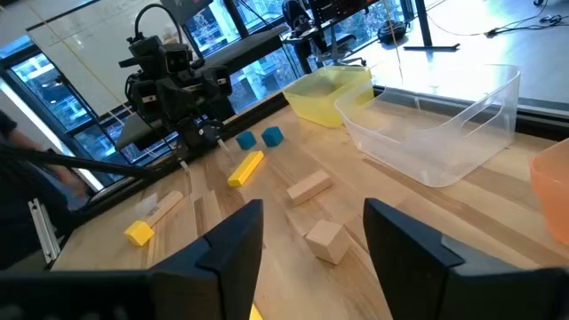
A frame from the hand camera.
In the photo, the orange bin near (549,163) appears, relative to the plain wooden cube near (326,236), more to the right.
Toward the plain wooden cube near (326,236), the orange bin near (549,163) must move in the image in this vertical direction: down.
